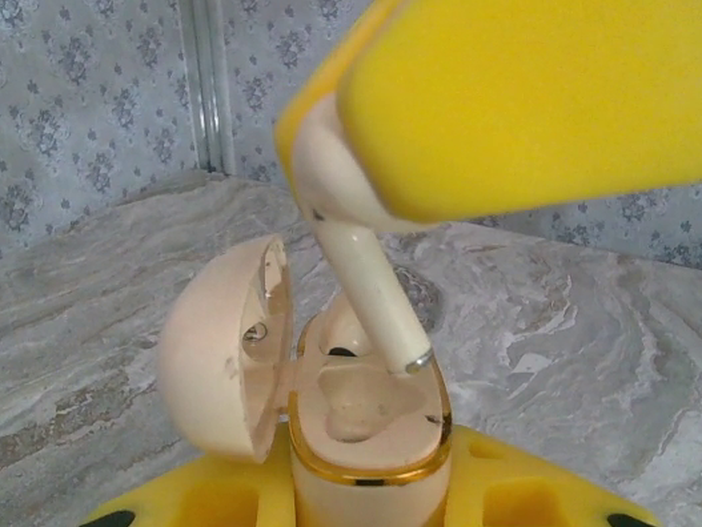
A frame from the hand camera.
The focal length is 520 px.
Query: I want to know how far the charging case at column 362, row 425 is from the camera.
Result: It's 7.0 cm away.
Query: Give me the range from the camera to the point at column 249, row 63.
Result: About 73.4 cm from the camera.
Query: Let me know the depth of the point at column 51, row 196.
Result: Estimated at 58.4 cm.
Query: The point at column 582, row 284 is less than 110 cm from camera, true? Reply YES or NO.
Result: YES.
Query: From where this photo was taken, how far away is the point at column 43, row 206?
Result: The point at column 43, row 206 sits about 57.6 cm away.
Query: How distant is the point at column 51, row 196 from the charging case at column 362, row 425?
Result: About 62.1 cm apart.
